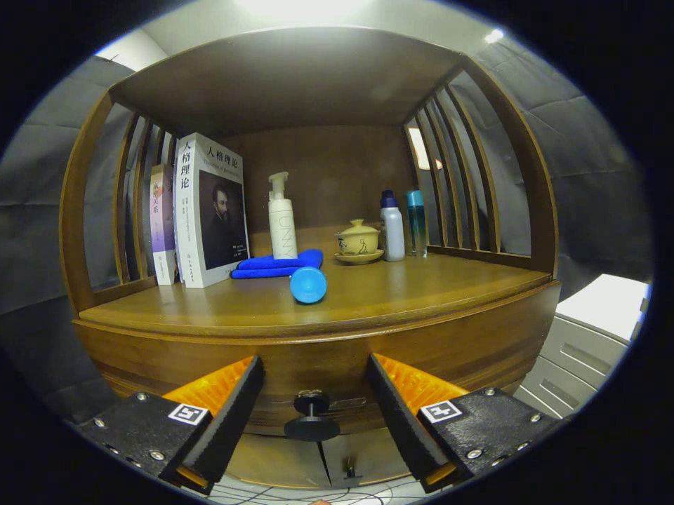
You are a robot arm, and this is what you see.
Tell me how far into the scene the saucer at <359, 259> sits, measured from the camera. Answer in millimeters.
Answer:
379 mm
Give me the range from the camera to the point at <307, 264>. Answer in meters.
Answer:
0.340 m
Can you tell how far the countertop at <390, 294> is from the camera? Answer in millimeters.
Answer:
202 mm
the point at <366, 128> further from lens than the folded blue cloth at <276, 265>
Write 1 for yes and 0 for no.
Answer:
1
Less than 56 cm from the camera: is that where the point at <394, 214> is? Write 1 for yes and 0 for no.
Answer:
1
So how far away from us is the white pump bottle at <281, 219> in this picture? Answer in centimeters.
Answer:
38.3 cm
